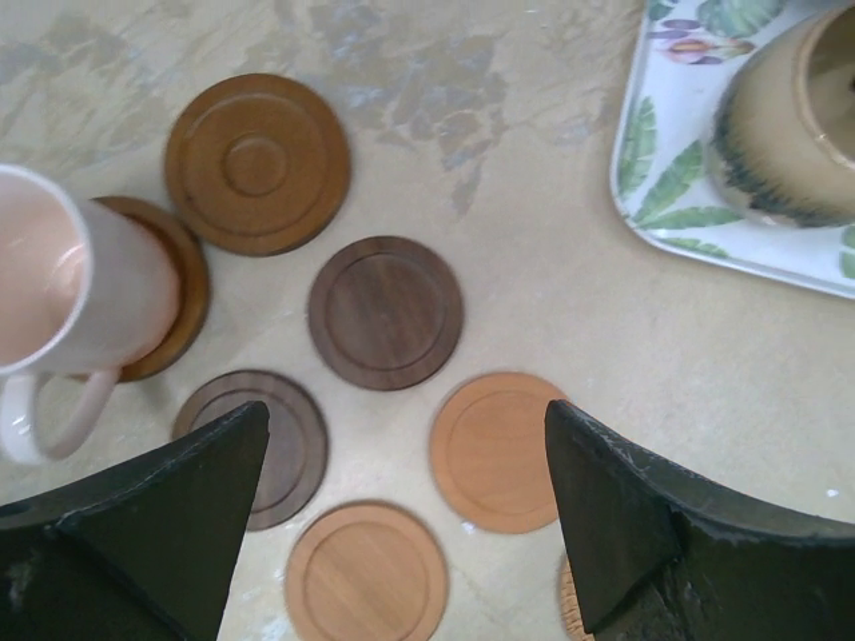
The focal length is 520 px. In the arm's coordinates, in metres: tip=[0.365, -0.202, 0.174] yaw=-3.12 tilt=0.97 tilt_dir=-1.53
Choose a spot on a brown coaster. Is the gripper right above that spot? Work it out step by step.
Brown coaster: pixel (257, 147)
Spot straight below the gripper: (421, 404)
Gap right in the image ~ -0.098 m
Gap up in the image ~ 0.150 m
Image right, in the arm's axes = (cos(yaw), sin(yaw)) = (cos(-3.12), sin(-3.12)) = (-1.000, -0.022)
Image up, in the arm's axes = (-sin(yaw), cos(yaw)) = (0.022, -1.000)
Move = gap right * image right + gap up * image up = -0.098 * (-1.000, -0.022) + 0.150 * (0.022, -1.000) = (0.101, -0.148) m
Target = tip + move = (0.365, -0.202) + (0.101, -0.148) = (0.466, -0.350) m
Distance to move = sqrt(0.101**2 + (-0.148)**2) = 0.179 m
Lined up (within 0.02 m)? 0.179 >= 0.02, so no
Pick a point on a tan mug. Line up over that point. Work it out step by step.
Tan mug: pixel (782, 146)
Spot straight below the gripper: (421, 404)
Gap right in the image ~ 0.163 m
Gap up in the image ~ 0.115 m
Image right, in the arm's axes = (cos(yaw), sin(yaw)) = (cos(-3.12), sin(-3.12)) = (-1.000, -0.022)
Image up, in the arm's axes = (-sin(yaw), cos(yaw)) = (0.022, -1.000)
Move = gap right * image right + gap up * image up = 0.163 * (-1.000, -0.022) + 0.115 * (0.022, -1.000) = (-0.160, -0.119) m
Target = tip + move = (0.365, -0.202) + (-0.160, -0.119) = (0.205, -0.321) m
Distance to move = sqrt((-0.160)**2 + (-0.119)**2) = 0.199 m
Already lined up (within 0.02 m)? 0.199 >= 0.02, so no
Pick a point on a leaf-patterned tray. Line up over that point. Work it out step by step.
Leaf-patterned tray: pixel (696, 43)
Spot straight below the gripper: (421, 404)
Gap right in the image ~ 0.169 m
Gap up in the image ~ 0.220 m
Image right, in the arm's axes = (cos(yaw), sin(yaw)) = (cos(-3.12), sin(-3.12)) = (-1.000, -0.022)
Image up, in the arm's axes = (-sin(yaw), cos(yaw)) = (0.022, -1.000)
Move = gap right * image right + gap up * image up = 0.169 * (-1.000, -0.022) + 0.220 * (0.022, -1.000) = (-0.164, -0.224) m
Target = tip + move = (0.365, -0.202) + (-0.164, -0.224) = (0.201, -0.426) m
Distance to move = sqrt((-0.164)**2 + (-0.224)**2) = 0.278 m
Already lined up (within 0.02 m)? 0.278 >= 0.02, so no
